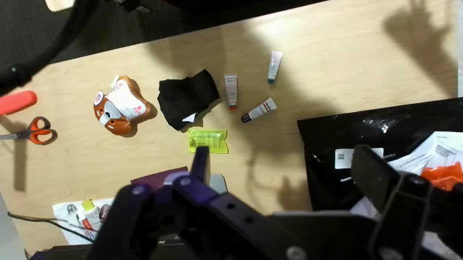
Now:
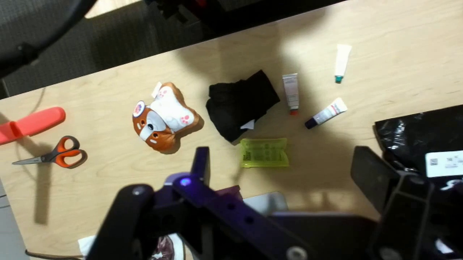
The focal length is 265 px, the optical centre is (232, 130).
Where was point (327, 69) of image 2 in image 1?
[261, 72]
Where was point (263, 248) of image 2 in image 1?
on the gripper
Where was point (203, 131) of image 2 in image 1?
[156, 119]
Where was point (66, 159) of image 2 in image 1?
[38, 136]
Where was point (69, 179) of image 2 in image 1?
[43, 154]
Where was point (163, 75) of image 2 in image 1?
[122, 67]
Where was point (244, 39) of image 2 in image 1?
[191, 40]
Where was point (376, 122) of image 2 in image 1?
[298, 121]
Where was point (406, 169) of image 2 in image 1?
[318, 160]
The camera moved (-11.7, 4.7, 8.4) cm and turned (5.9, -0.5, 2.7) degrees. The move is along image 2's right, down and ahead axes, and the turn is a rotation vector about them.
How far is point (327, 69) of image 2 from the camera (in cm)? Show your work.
In image 1: (261, 72)
Lens distortion: small
With the camera's turn undone = (261, 72) rotated by (-5.9, 0.5, -2.7) degrees = (261, 99)
Shift in x = 261 - 327 = -66 px
Pixels from centre = 261 - 232 = 29 px
Depth = (focal length · move right - pixels from centre · move ahead) / shift = (265 · (-11.7) - 29 · 8.4) / (-66) = (-3100.5 - 243.6) / (-66) = -3344.1 / (-66) = 50.7 cm
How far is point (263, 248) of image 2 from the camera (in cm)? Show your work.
In image 1: it moves with the camera, so can't triangulate
Depth ≈ 7.1 cm
